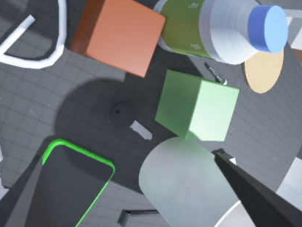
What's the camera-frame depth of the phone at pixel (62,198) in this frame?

The depth is 21.6cm.

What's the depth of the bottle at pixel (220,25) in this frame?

The depth is 14.8cm.

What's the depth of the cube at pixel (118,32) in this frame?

The depth is 15.4cm.

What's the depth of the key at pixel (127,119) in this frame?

The depth is 23.0cm.

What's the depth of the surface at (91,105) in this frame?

The depth is 21.1cm.

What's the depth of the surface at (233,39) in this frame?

The depth is 14.9cm.

